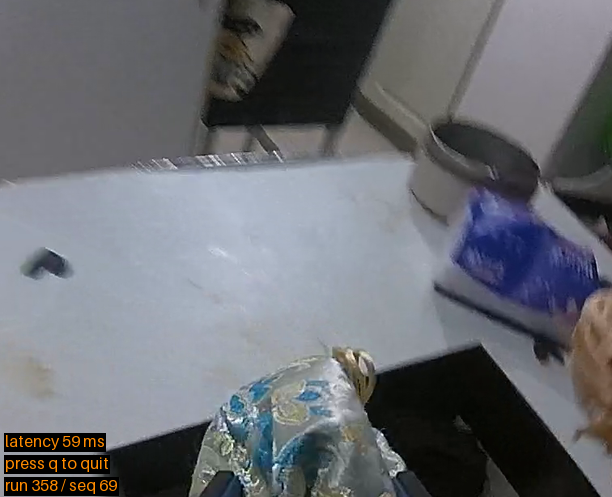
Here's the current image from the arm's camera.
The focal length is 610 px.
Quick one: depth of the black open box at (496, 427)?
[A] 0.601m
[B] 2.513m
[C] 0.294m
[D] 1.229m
C
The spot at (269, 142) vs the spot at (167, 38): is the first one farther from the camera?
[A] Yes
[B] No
A
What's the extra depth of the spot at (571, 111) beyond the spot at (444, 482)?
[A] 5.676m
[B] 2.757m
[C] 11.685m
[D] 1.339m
D
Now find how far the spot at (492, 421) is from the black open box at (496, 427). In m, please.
0.004m
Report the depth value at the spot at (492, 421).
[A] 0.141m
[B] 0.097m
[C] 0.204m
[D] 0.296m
D
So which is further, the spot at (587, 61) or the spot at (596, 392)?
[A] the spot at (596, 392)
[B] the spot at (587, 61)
B
